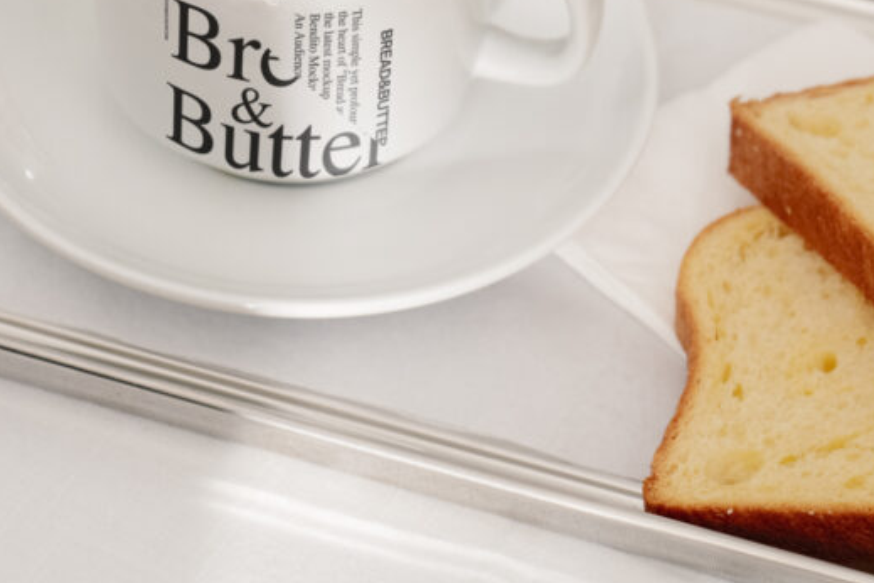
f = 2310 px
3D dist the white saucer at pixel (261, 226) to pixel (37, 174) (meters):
0.051
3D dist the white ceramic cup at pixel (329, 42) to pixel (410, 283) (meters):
0.053
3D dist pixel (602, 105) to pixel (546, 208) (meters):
0.037
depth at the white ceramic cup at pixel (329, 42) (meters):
0.473
